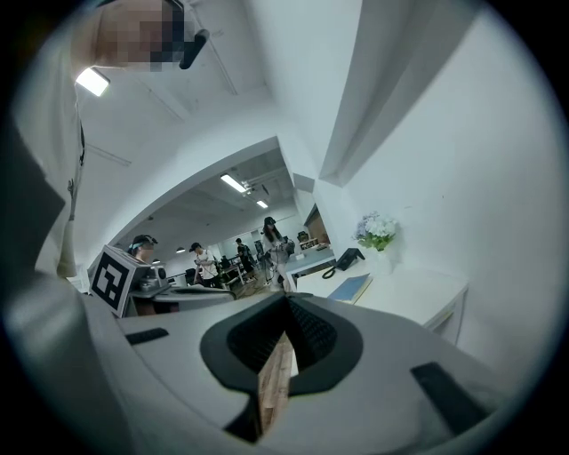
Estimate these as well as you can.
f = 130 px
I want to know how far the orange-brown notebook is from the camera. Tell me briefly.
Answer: This photo doesn't show any orange-brown notebook.
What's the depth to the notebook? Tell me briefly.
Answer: 0.542 meters.
